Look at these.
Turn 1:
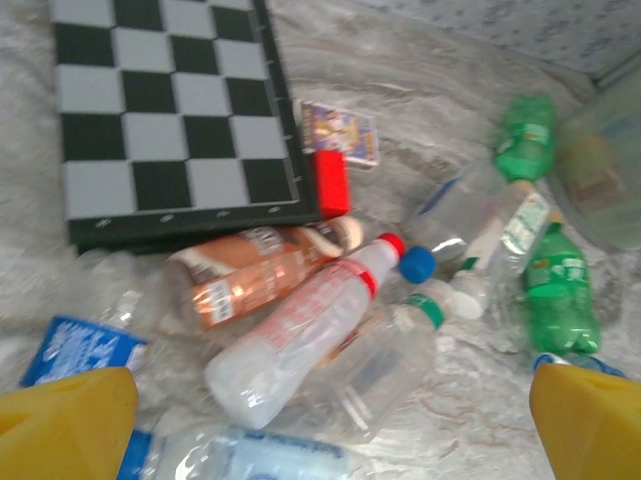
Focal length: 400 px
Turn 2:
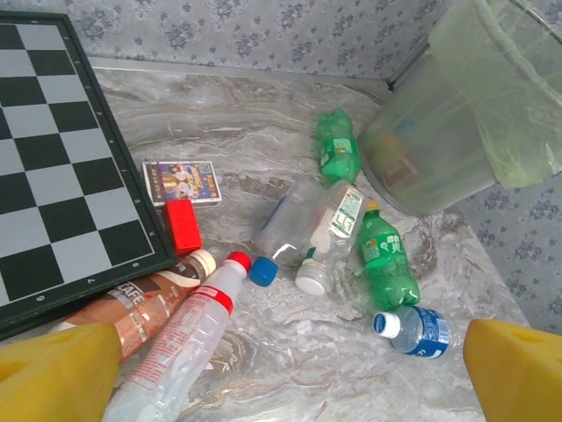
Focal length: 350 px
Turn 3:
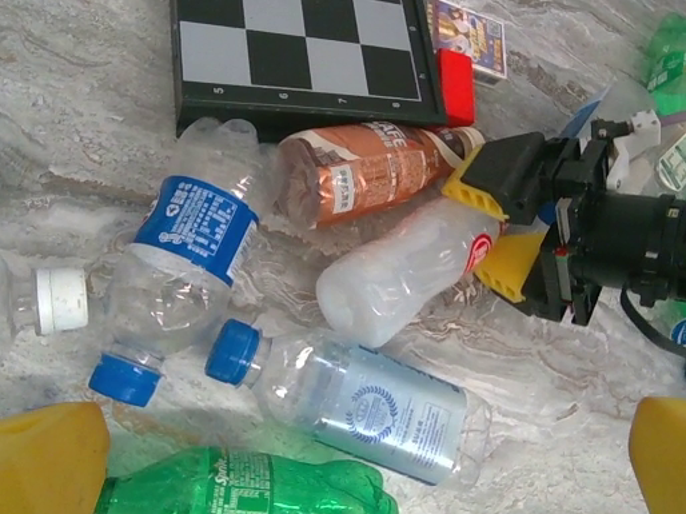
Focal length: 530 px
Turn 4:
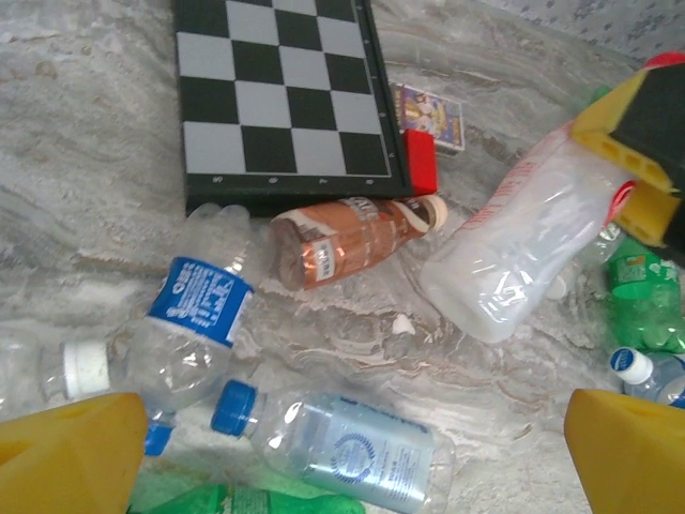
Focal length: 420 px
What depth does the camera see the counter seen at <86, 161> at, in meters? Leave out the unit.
0.303
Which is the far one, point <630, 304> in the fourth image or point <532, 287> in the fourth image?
point <630, 304> in the fourth image
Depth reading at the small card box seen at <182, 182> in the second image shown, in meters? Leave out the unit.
0.424
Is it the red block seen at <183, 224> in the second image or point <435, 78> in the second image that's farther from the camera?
point <435, 78> in the second image
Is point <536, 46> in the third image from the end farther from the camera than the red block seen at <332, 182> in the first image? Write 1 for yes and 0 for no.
1
